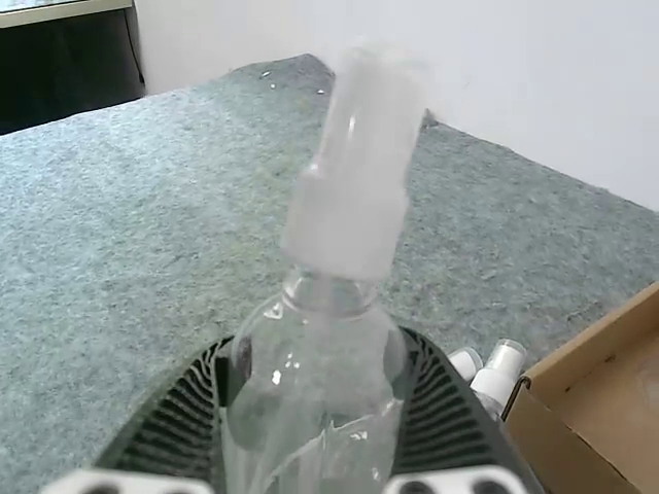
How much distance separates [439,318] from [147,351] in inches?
6.92

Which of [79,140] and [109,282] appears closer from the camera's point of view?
[109,282]

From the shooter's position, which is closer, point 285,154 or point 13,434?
point 13,434

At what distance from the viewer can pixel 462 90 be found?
0.510 meters

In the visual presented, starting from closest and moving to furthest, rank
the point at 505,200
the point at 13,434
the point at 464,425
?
the point at 464,425 → the point at 13,434 → the point at 505,200

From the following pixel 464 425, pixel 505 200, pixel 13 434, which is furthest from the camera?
pixel 505 200

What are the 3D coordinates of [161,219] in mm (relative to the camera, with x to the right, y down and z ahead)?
(-135, -22, 355)

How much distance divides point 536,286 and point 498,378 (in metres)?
0.093

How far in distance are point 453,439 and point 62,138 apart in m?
0.479

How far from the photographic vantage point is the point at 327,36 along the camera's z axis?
0.638 meters

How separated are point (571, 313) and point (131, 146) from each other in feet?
1.280

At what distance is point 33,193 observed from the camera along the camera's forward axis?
381mm

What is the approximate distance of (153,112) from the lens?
47.9 centimetres

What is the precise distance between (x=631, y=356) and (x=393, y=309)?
14.9 centimetres

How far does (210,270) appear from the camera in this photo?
0.316 m

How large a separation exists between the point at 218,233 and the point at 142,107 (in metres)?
0.230

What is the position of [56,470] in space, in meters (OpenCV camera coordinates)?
(-0.136, 0.107, 0.223)

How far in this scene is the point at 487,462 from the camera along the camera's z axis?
0.258 feet

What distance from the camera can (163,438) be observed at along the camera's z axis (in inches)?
3.28

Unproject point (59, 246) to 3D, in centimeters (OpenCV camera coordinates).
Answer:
(-20.1, -0.1, 33.5)

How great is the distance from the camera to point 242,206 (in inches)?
14.44

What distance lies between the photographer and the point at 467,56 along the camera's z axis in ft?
1.637

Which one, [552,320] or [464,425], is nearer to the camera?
[464,425]
